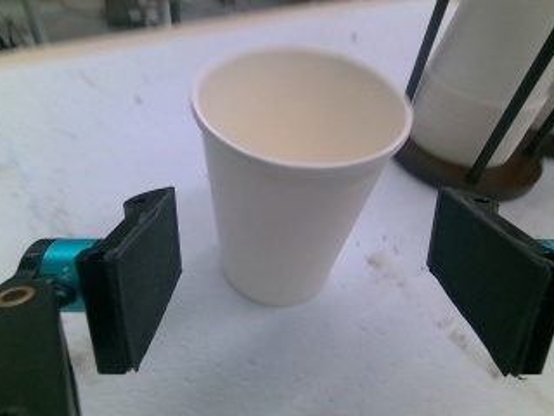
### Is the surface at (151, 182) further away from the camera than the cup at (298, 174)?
Yes.

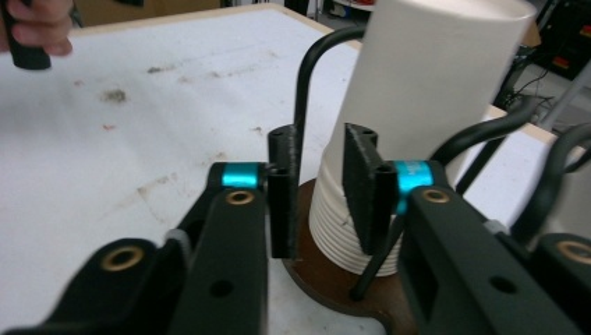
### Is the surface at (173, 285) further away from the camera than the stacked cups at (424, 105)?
No.

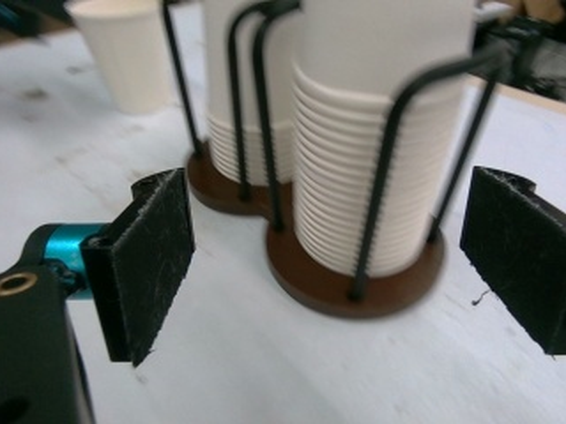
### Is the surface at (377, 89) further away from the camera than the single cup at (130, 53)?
No.

